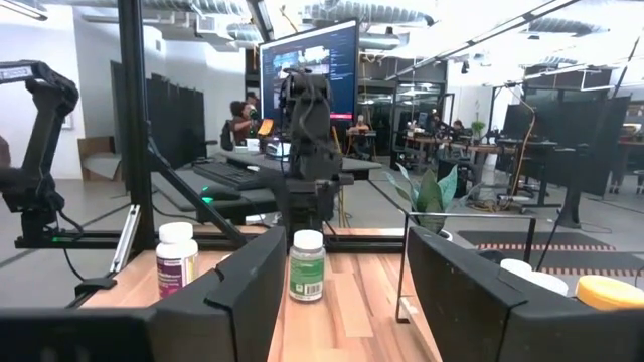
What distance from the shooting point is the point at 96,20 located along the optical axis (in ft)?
13.790

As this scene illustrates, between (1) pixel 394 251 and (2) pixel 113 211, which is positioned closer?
(1) pixel 394 251

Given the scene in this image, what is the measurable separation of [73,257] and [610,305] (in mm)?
946

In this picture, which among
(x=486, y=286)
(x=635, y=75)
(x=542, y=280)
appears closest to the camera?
(x=486, y=286)

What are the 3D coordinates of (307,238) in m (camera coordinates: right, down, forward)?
(-0.021, 0.096, 0.554)

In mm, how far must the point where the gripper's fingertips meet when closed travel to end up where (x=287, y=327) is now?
440

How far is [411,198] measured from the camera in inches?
27.78

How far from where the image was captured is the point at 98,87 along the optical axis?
14.170ft

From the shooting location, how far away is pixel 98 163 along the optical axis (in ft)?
14.407

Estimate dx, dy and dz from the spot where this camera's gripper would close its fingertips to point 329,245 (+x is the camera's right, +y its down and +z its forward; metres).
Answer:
(0.013, 0.134, 0.675)

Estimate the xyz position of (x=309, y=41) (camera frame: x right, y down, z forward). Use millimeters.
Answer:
(-38, -528, 1219)

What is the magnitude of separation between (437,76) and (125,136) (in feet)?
16.400

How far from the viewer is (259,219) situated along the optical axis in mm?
994

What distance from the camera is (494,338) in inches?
2.47

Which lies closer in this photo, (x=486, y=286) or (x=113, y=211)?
(x=486, y=286)

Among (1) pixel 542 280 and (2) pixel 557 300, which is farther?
(1) pixel 542 280

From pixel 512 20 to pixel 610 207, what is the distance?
2664 millimetres

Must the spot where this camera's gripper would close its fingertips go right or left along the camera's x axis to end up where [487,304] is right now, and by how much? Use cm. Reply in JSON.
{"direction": "right", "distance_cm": 2.3}

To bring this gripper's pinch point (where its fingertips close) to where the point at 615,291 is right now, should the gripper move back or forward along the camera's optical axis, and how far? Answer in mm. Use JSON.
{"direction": "forward", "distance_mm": 180}

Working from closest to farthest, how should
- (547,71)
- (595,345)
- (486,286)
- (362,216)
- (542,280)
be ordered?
(595,345) → (486,286) → (542,280) → (362,216) → (547,71)

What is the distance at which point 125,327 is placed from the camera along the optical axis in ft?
0.114

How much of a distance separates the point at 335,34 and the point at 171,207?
30.67 inches

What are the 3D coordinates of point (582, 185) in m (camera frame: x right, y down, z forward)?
(2.709, 0.033, 3.325)

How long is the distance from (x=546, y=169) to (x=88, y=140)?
5621 mm

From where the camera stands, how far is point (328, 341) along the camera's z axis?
0.465 m

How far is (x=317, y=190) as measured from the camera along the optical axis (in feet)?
1.900

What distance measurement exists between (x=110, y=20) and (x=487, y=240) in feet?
17.553
